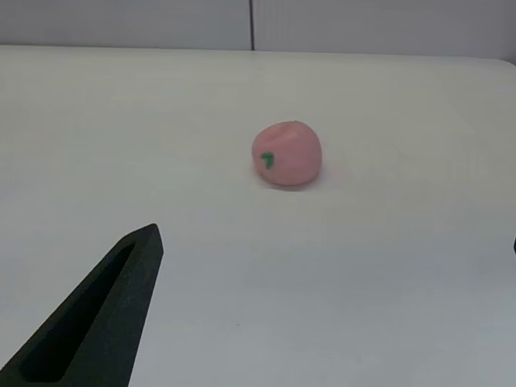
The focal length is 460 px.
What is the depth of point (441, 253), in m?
0.36
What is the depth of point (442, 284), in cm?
33.7
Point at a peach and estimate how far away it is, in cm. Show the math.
Position in the image: (287, 154)
Opposite edges: (252, 158), (321, 151)
Span in the image = sqrt((321 - 252)^2 + (158 - 151)^2) = 69 px
True span ≈ 6.3 cm
Depth = focal length * true span / span in the image = 460 * 6.3 / 69 = 42.0 cm
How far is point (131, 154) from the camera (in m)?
0.47
